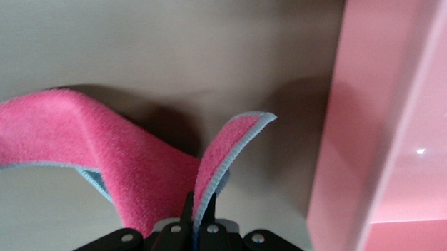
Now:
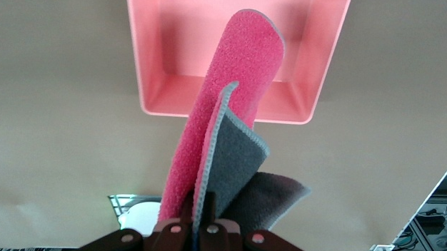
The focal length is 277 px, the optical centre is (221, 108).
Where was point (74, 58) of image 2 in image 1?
hidden
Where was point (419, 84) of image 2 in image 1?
out of view
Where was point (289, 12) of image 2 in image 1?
out of view
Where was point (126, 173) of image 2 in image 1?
out of view
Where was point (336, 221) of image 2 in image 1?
out of view
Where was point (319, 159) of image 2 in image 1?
out of view
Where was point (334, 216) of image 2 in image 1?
out of view
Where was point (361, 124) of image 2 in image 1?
out of view
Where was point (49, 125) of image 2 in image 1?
out of view
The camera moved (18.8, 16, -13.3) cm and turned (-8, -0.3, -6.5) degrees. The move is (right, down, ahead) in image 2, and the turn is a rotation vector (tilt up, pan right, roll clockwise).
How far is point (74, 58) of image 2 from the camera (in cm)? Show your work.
Match in image 1: hidden, so can't triangulate
Depth by eye: about 45.4 cm
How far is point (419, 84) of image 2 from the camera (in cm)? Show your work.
Match in image 1: out of view, so can't triangulate
Depth by eye: about 46.9 cm
